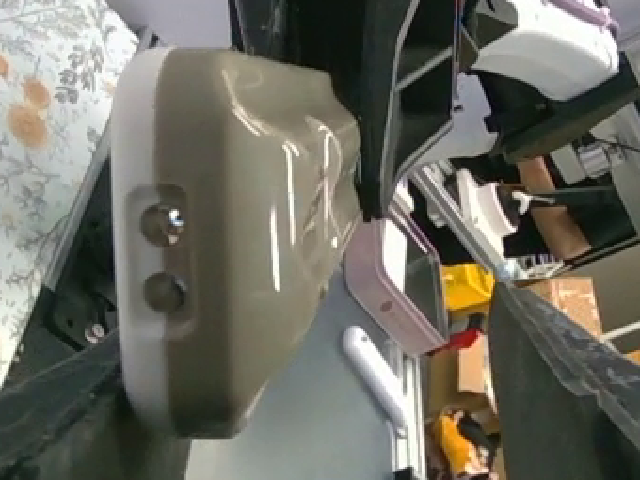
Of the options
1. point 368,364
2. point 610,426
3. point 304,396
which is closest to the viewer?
point 610,426

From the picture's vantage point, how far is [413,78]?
225 millimetres

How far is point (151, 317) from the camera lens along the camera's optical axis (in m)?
0.095

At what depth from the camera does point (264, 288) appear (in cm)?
9.7

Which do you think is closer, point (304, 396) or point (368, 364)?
point (304, 396)

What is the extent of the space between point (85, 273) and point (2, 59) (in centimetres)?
19.3

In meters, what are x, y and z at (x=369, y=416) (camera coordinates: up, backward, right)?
(-0.208, -0.963, 0.060)

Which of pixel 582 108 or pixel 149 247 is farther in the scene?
pixel 582 108

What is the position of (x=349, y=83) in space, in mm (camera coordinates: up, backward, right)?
(49, -253, 9)

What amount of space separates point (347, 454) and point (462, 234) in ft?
2.339

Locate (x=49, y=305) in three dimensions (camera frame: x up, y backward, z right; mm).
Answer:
(-48, -607, -197)

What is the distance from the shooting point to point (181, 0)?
860 mm

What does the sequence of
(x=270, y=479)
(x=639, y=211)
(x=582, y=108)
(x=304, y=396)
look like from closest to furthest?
(x=582, y=108) → (x=270, y=479) → (x=304, y=396) → (x=639, y=211)

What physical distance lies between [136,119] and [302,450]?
0.758 m

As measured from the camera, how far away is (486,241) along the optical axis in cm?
157.0

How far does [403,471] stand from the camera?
0.939 metres

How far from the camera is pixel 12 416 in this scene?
0.088 m

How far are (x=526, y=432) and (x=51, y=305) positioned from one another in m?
0.537

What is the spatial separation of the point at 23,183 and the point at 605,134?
2.453 feet

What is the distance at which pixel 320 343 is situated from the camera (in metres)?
0.936

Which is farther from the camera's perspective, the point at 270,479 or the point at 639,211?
the point at 639,211

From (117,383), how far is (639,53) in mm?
890

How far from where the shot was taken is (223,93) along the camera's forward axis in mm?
92
